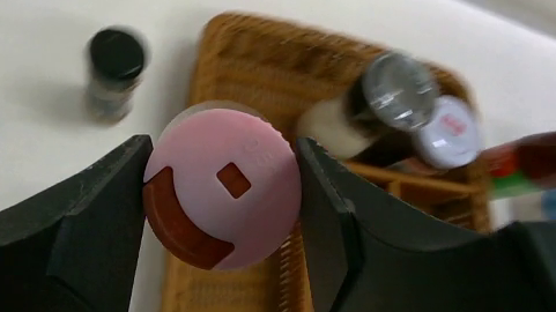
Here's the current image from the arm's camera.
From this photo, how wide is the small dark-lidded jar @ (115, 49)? 3.3 cm
